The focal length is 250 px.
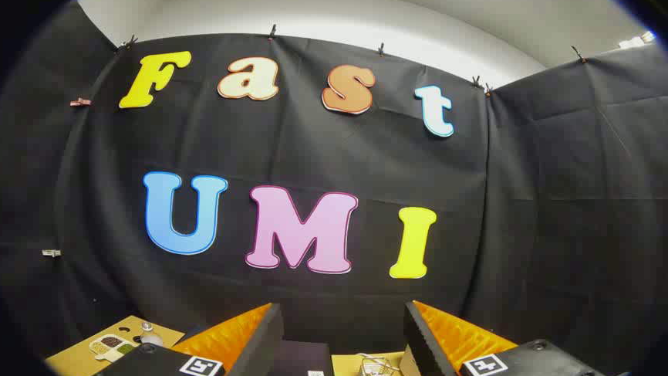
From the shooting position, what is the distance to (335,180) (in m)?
0.85

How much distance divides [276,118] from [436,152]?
0.63 m

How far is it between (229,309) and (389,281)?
571mm

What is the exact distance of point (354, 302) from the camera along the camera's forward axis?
2.559ft

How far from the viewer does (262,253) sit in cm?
77.4

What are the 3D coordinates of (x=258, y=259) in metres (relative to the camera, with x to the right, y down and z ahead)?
(-0.248, 0.265, 0.768)

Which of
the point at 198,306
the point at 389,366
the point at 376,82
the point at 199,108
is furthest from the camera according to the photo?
the point at 376,82

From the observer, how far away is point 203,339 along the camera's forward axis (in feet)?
0.28

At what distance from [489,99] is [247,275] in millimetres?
1393

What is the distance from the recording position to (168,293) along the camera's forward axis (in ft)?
2.25

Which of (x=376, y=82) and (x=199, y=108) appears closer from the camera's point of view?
(x=199, y=108)

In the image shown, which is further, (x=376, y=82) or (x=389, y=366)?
(x=376, y=82)

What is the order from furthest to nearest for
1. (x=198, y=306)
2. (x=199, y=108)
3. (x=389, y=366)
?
(x=199, y=108) → (x=198, y=306) → (x=389, y=366)

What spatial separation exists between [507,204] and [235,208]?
1028 mm

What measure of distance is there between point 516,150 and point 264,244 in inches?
42.49

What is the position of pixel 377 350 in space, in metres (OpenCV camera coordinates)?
(0.158, 0.694, 0.747)

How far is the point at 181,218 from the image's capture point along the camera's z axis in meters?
0.75

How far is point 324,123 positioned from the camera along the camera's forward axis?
88.0cm

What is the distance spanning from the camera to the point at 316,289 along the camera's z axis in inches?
30.42

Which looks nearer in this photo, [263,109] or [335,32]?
[263,109]

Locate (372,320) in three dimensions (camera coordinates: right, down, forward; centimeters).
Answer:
(13.2, 53.7, 77.3)

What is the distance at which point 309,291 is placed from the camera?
0.77 meters

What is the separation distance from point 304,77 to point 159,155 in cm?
64.4
